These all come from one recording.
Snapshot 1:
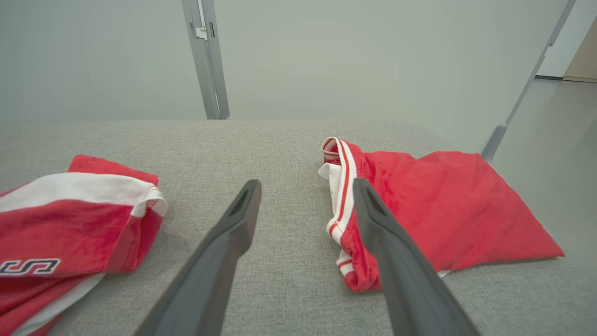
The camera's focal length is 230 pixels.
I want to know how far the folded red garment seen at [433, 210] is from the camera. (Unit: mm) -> The z-distance from the camera to the folded red garment seen at [433, 210] is 208 mm.
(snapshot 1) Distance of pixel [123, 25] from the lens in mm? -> The image puts pixel [123, 25] at a depth of 578 mm.
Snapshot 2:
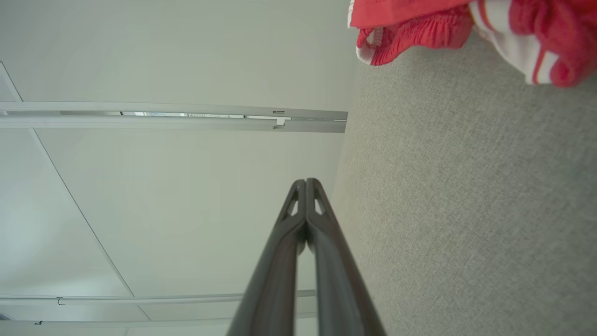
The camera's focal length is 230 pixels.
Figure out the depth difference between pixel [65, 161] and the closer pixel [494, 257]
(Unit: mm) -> With pixel [494, 257] set to zero depth, pixel [65, 161] sits at 624 mm.
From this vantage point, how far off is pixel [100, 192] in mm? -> Along the camera's viewing axis, pixel [100, 192] is 833 mm out.
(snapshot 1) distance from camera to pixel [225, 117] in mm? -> Pixel [225, 117] is at a depth of 752 mm.
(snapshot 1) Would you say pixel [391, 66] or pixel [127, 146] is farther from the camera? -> Between pixel [391, 66] and pixel [127, 146], the more distant from the lens is pixel [391, 66].
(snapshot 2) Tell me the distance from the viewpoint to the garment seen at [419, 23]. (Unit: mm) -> Seen from the camera, the garment seen at [419, 23] lies at a depth of 130 mm.
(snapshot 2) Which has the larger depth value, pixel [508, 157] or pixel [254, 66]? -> Measured from the camera, the farther of pixel [508, 157] and pixel [254, 66] is pixel [254, 66].
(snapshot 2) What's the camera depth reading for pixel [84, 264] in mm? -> Pixel [84, 264] appears at a camera distance of 1032 mm.
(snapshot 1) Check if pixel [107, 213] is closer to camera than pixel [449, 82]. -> Yes
